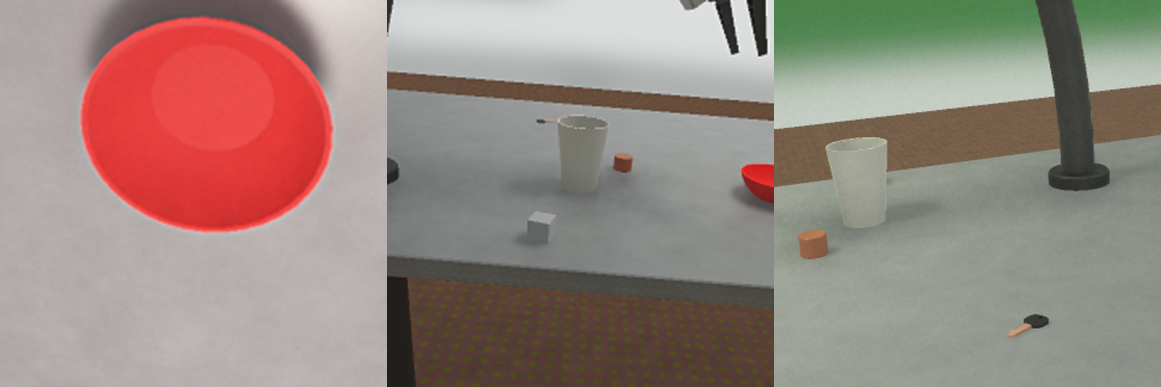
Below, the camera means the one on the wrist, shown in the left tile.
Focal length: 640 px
Measure the bowl at (206, 124) to the spot at pixel (346, 48), straight line. Answer in inches. Answer in JSON. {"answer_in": 3.2}
Okay, the bowl at (206, 124) versus the spot at pixel (354, 274): which one's closer to the camera? Answer in JSON. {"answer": "bowl at (206, 124)"}
In this picture, how far from the camera is the spot at pixel (346, 48) in inches? Answer in JSON. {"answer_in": 11.7}
